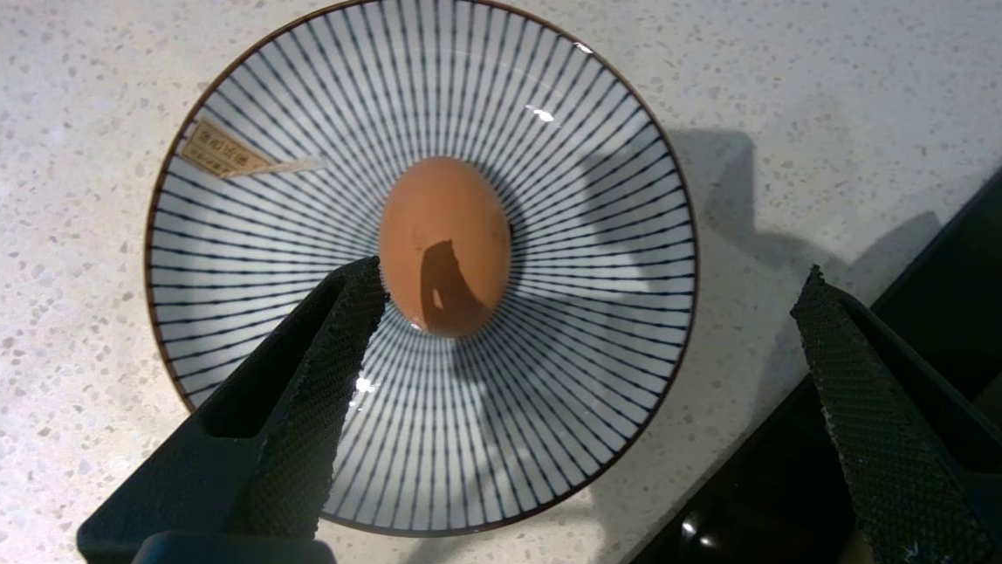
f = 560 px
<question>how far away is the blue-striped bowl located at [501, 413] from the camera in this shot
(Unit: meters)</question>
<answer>0.208 meters.</answer>
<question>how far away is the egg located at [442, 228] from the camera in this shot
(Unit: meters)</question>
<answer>0.162 meters.</answer>
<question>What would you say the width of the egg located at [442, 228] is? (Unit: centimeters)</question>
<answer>Something like 4.0 centimeters.</answer>
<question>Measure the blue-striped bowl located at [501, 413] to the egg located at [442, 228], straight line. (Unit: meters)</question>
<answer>The distance is about 0.078 meters.</answer>
